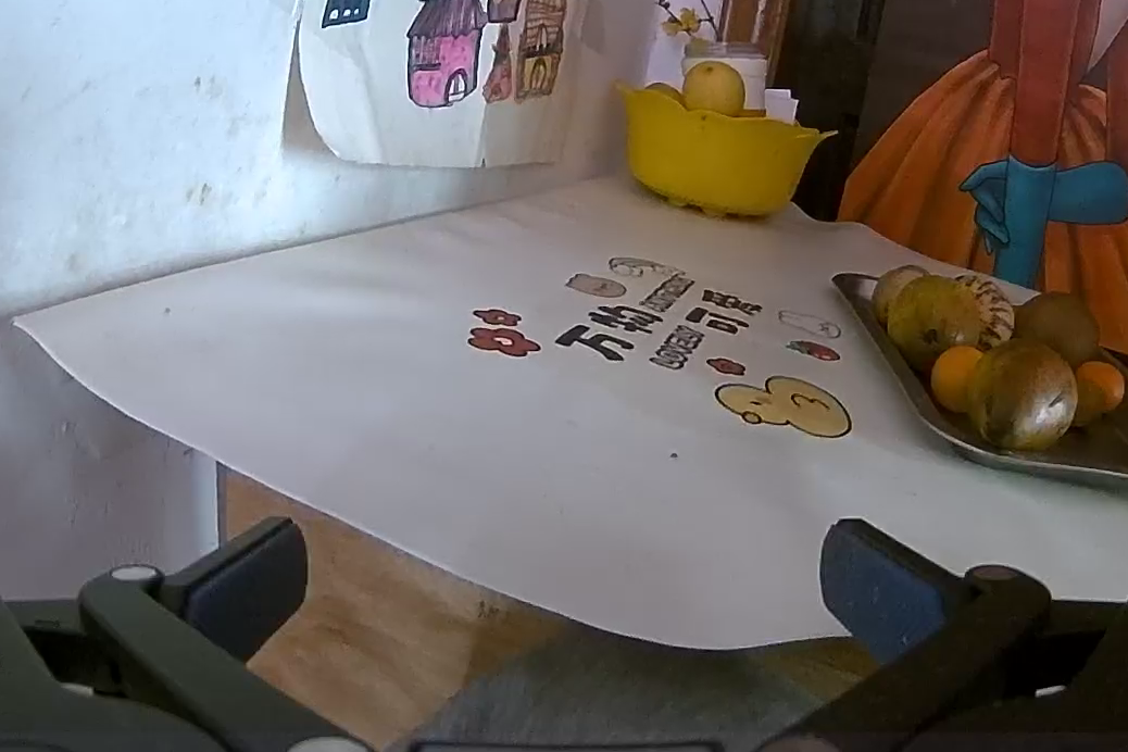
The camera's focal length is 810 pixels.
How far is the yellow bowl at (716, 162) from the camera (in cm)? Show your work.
True span ~ 16.7 cm
Opposite edges: (628, 138), (799, 179)
Apparent span = sqrt((799 - 628)**2 + (179 - 138)**2) = 176 px
Depth = focal length * true span / apparent span = 810 * 16.7 / 176 = 76.9 cm
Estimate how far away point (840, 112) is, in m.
1.022
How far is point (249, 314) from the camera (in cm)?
30.8
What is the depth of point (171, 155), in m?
0.315
